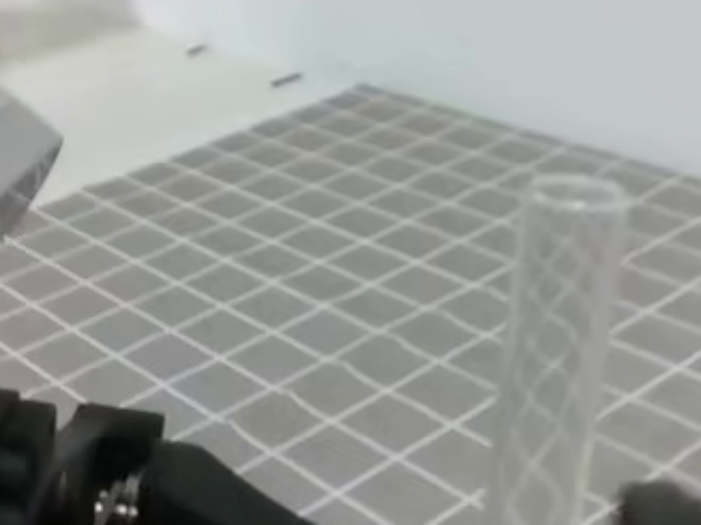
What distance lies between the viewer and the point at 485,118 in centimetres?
102.6

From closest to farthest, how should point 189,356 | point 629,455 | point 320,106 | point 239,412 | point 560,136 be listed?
point 629,455, point 239,412, point 189,356, point 560,136, point 320,106

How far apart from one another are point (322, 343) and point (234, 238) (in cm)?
15.9

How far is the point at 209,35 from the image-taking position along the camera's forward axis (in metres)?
1.285

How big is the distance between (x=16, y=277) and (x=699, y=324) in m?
0.412

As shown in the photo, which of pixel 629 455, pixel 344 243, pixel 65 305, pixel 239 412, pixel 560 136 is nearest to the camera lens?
pixel 629 455

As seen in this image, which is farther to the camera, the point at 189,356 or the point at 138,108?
the point at 138,108

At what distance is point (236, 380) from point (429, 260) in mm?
173

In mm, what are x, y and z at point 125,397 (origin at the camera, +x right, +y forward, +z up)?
(-118, 675, -71)

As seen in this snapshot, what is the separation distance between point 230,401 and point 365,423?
0.075m

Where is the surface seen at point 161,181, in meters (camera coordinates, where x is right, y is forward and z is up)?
(-0.139, 0.955, 0.060)

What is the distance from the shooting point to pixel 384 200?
895 millimetres

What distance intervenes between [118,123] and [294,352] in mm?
448

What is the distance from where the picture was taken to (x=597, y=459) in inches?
24.00

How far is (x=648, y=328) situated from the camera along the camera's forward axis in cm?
71.6

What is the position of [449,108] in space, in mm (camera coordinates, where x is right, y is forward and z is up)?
(78, 1052, 123)

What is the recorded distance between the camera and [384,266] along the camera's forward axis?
2.638 ft

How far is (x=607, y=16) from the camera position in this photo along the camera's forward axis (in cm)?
90.6

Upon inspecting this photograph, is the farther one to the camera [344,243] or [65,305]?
[344,243]

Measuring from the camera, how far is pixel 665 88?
893 millimetres

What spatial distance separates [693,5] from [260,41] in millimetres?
480

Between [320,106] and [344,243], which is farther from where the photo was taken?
[320,106]

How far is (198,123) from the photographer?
1.077 meters
